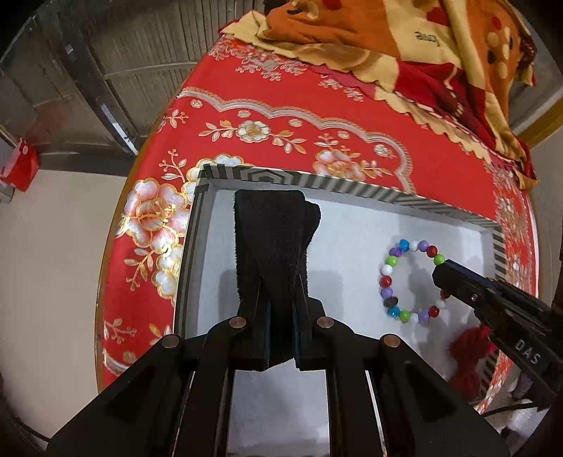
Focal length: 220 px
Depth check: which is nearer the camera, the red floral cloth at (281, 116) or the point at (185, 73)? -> The red floral cloth at (281, 116) is nearer.
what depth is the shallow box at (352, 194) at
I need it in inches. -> The depth is 6.3 inches.
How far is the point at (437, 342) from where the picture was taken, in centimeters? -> 15.3 centimeters, roughly.
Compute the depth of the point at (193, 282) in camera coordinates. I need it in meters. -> 0.140 meters.
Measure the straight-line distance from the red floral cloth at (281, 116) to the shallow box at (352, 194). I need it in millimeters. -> ~109 millimeters
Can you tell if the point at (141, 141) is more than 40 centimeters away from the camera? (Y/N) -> Y
